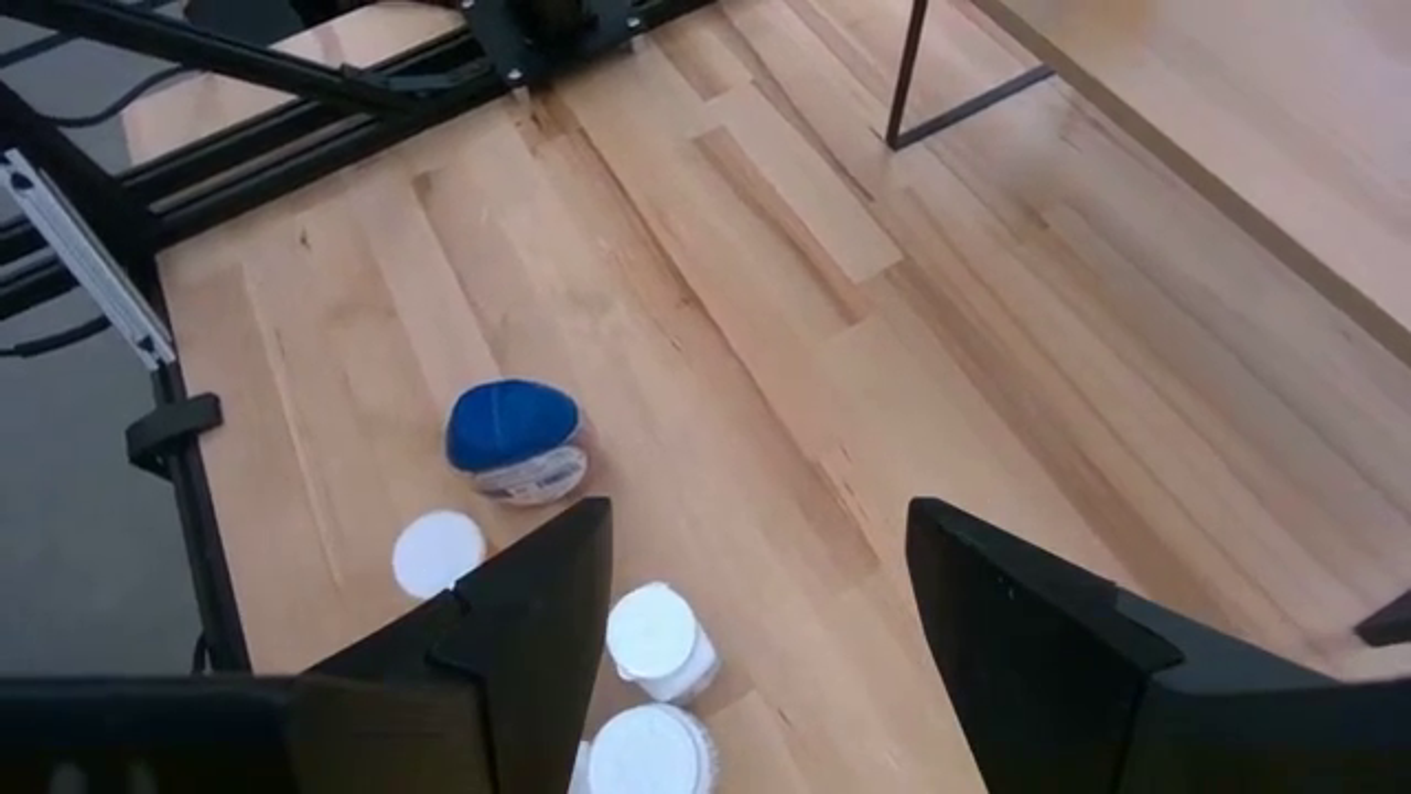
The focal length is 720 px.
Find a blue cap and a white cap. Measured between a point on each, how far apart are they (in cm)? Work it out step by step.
Blue cap: pixel (512, 417), depth ~ 35.2 cm
White cap: pixel (437, 552), depth ~ 35.3 cm
Offset in the image plane ~ 7.6 cm
Depth offset = 35.3 - 35.2 = 0.1 cm
Straight-line distance = sqrt(offset in the image plane**2 + depth offset**2) = sqrt(7.6**2 + 0.1**2) = 7.6 cm
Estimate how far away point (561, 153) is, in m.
0.556
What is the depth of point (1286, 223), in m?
0.300
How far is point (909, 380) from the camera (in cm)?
44.8
